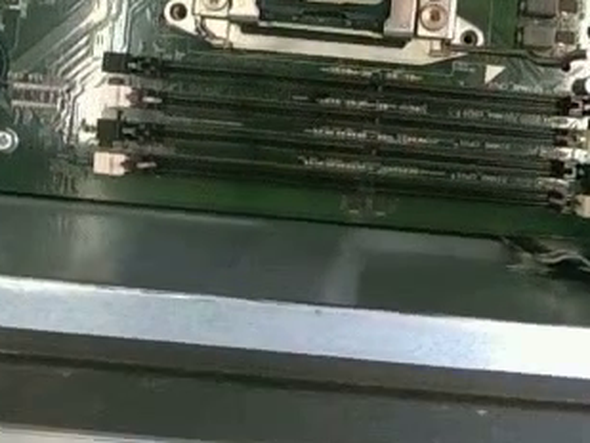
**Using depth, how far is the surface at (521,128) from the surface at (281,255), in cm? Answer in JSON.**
{"result_cm": 9.4}

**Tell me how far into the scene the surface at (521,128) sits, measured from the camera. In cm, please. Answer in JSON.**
{"result_cm": 23.5}

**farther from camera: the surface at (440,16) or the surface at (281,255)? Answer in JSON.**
{"result": "surface at (440,16)"}

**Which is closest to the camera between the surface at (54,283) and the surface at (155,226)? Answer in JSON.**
{"result": "surface at (54,283)"}

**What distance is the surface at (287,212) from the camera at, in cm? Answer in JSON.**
{"result_cm": 24.7}

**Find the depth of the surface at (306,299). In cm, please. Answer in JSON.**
{"result_cm": 10.4}

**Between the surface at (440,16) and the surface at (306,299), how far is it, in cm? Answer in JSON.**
{"result_cm": 15.3}

